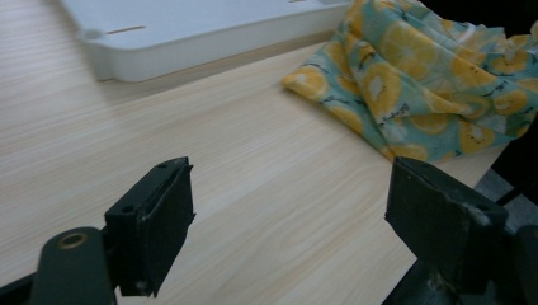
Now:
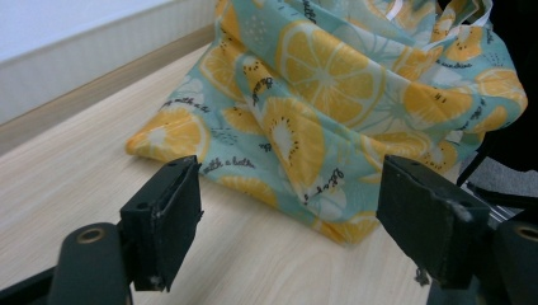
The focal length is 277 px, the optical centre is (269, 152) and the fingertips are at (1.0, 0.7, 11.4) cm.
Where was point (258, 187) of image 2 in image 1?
[352, 117]
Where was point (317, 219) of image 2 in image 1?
[385, 142]
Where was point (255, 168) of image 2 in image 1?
[352, 107]
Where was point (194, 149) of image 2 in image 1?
[320, 88]
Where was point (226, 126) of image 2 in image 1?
[337, 83]
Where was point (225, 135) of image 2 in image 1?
[336, 87]
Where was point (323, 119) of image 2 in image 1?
[402, 75]
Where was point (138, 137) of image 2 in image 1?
[290, 77]
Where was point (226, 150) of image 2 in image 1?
[337, 94]
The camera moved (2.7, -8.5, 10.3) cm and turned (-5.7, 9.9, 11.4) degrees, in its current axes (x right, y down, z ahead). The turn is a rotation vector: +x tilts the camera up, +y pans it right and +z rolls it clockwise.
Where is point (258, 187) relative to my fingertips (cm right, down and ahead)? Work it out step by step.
In image 1: (352, 117)
Lens distortion: small
With the camera's turn undone = (352, 117) rotated by (5.7, -9.9, -11.4) degrees = (292, 79)
Parallax in y = 79 - 187 = -108 px
Pixels from centre = 79 - 152 = -73 px
Depth = (focal length * move down - pixels from centre * move ahead) / parallax = (277 * (-8.5) - (-73) * 10.3) / (-108) = (-2354.5 - (-751.9)) / (-108) = -1602.6 / (-108) = 14.8 cm
Right of the camera = (x - centre x) * depth / focal length = (258 - 269) * 14.8 / 277 = -0.6 cm
Down from the camera = (y - centre y) * depth / focal length = (187 - 152) * 14.8 / 277 = 1.9 cm
From the fingertips = (right, down, depth) - fingertips = (-0.6, 1.9, 14.8) - (1.0, 0.7, 11.4) = (-1.6, 1.2, 3.4) cm
Between the fingers? no
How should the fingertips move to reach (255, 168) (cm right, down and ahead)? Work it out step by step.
In image 1: (352, 107)
Lens distortion: small
With the camera's turn undone = (352, 107) rotated by (5.7, -9.9, -11.4) degrees = (291, 69)
Parallax in y = 69 - 168 = -99 px
Pixels from centre = 69 - 152 = -83 px
Depth = (focal length * move down - pixels from centre * move ahead) / parallax = (277 * (-8.5) - (-83) * 10.3) / (-99) = (-2354.5 - (-854.9)) / (-99) = -1499.6 / (-99) = 15.1 cm
Right of the camera = (x - centre x) * depth / focal length = (255 - 269) * 15.1 / 277 = -0.8 cm
Down from the camera = (y - centre y) * depth / focal length = (168 - 152) * 15.1 / 277 = 0.9 cm
From the fingertips = (right, down, depth) - fingertips = (-0.8, 0.9, 15.1) - (1.0, 0.7, 11.4) = (-1.8, 0.2, 3.7) cm
Between the fingers? no
